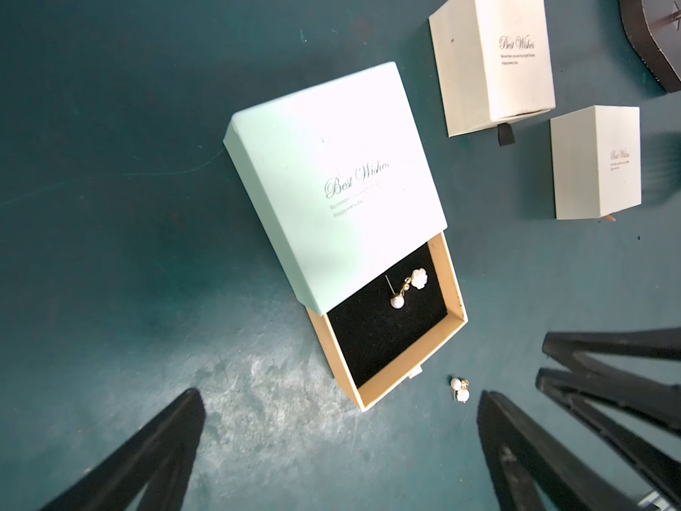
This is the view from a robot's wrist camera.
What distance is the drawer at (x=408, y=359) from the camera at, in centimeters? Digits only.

17.8

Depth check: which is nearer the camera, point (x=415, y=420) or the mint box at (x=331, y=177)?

mint box at (x=331, y=177)

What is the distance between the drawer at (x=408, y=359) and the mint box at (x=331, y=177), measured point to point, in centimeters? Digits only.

11.6

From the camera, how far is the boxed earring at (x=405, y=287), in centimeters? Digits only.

18.1

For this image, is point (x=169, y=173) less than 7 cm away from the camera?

no

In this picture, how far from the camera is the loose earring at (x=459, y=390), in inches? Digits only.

8.8

